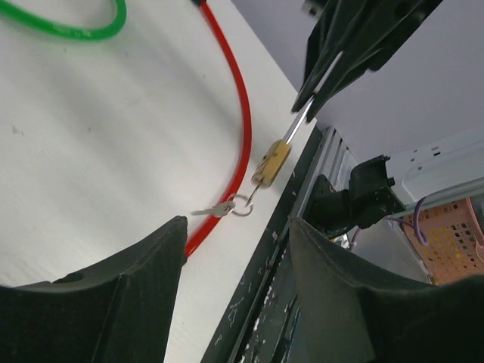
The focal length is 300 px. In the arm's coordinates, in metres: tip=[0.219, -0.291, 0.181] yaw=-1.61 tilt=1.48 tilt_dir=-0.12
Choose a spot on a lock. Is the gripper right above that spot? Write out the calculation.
Lock: pixel (271, 163)
Where the gripper would land: (106, 284)
Error right in the image ≈ 0.016 m
Error up in the image ≈ 0.040 m
Image right, in the arm's axes = (cos(yaw), sin(yaw)) = (cos(-1.61), sin(-1.61)) = (-0.039, -0.999)
Image up, in the arm's axes = (-sin(yaw), cos(yaw)) = (0.999, -0.039)
Move = error right × image right + error up × image up = 0.016 × (-0.039, -0.999) + 0.040 × (0.999, -0.039) = (0.039, -0.018) m
New position = tip + move = (0.219, -0.291) + (0.039, -0.018) = (0.258, -0.309) m
Length of the move = √(0.039² + (-0.018)²) = 0.043 m
Lined up (within 0.02 m)? 0.043 ≥ 0.02, so no
